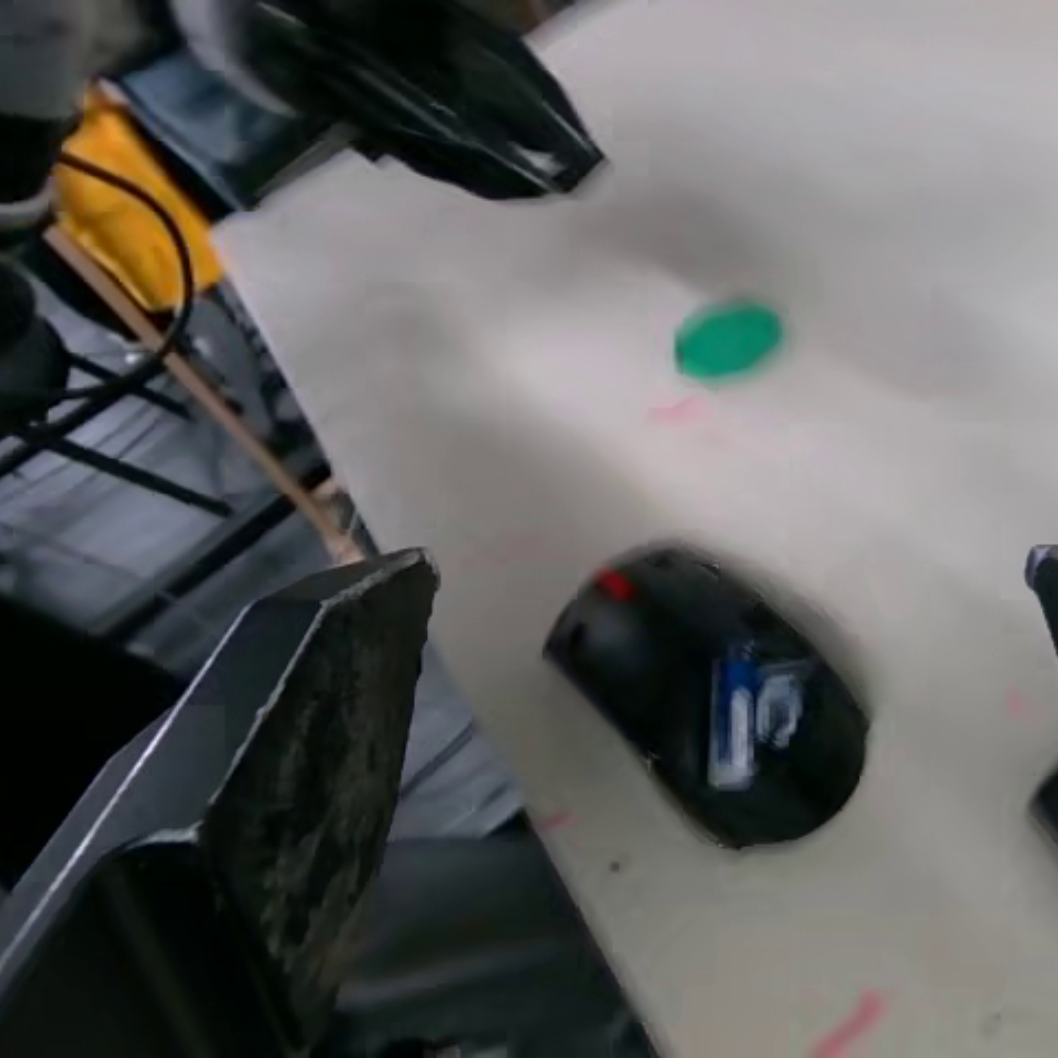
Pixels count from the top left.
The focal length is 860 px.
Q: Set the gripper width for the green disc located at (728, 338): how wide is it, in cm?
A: 4.4
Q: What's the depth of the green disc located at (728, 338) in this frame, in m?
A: 0.342
